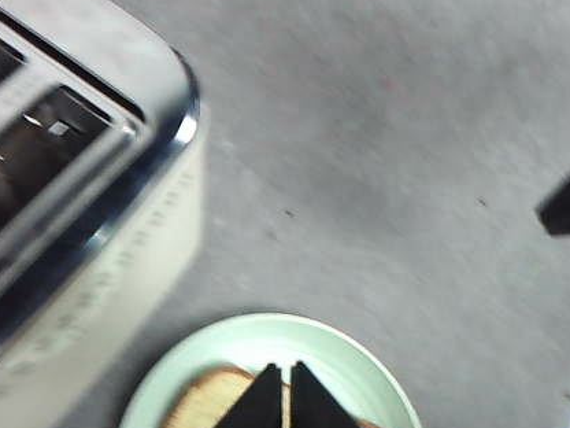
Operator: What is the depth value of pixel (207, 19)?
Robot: approx. 572 millimetres
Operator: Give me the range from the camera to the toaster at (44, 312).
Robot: approx. 265 millimetres
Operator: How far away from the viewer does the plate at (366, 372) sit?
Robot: approx. 440 millimetres
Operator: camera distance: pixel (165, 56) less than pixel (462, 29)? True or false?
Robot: true
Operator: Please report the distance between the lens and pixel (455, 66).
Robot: approx. 591 millimetres
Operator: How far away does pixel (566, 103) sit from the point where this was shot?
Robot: approx. 590 millimetres
